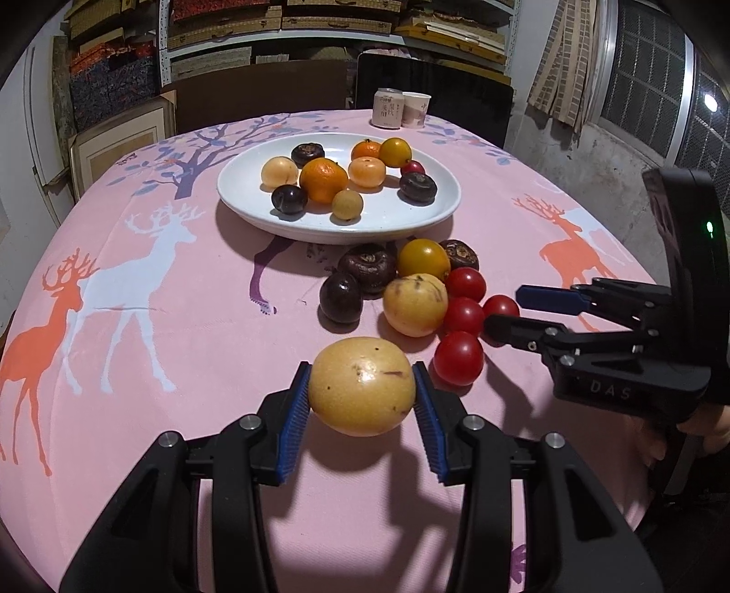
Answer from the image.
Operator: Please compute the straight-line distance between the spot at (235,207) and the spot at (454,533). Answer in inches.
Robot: 10.3
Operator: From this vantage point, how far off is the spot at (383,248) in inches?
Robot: 8.3
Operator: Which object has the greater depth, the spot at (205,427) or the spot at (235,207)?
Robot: spot at (235,207)
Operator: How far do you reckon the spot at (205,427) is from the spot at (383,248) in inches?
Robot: 6.7
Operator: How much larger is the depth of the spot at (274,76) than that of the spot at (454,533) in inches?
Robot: 33.3
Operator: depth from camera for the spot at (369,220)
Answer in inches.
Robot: 10.0
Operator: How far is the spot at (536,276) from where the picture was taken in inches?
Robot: 9.4
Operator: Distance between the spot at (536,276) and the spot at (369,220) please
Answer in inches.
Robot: 6.9
